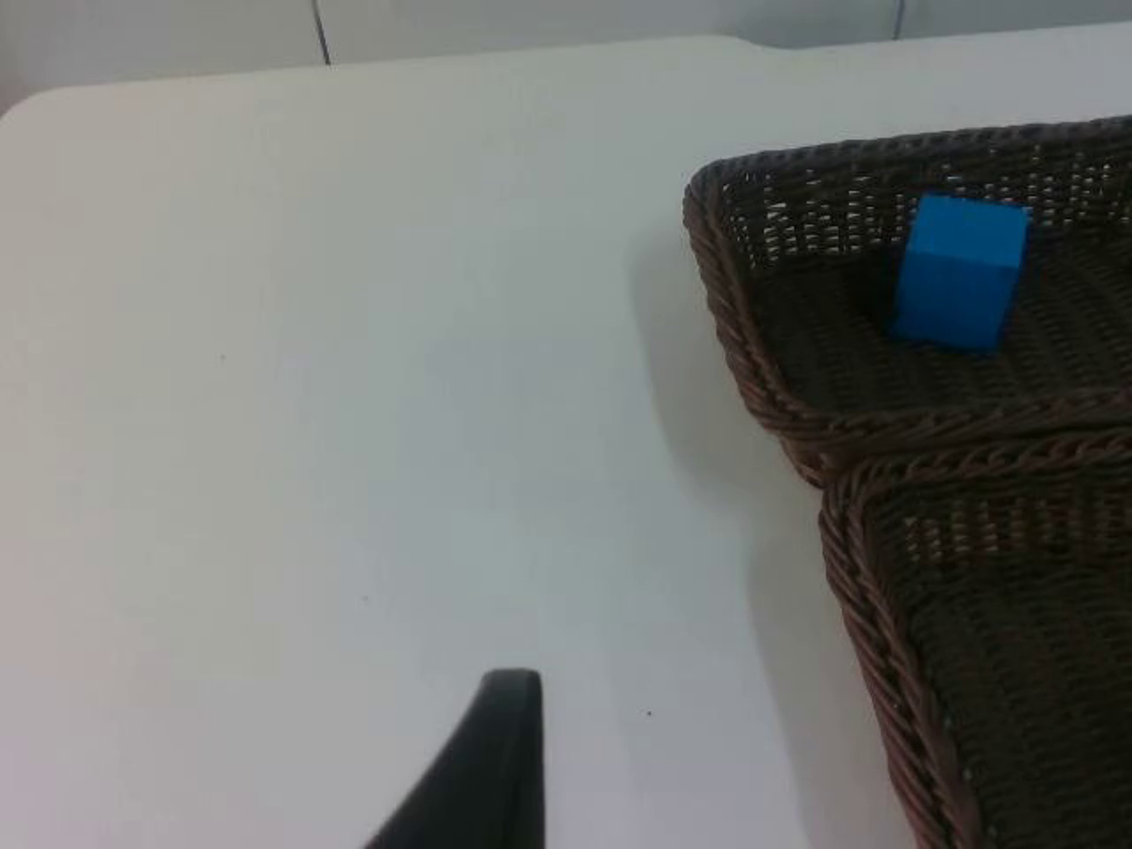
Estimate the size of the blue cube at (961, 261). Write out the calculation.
True size ≈ 6.8 cm
Edges: (948, 345), (972, 201)
Apparent size = √((972 - 948)² + (345 - 201)²) = 146 px
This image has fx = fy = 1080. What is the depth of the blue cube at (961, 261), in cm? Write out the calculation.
Distance = focal length · true size / apparent size = 1080 · 6.8 / 146 = 50.3 cm
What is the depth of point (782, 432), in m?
0.43
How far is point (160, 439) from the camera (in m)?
0.53
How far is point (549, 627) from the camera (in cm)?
45.1
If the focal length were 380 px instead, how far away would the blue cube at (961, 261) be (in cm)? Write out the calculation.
Distance = focal length · true size / apparent size = 380 · 6.8 / 146 = 17.7 cm
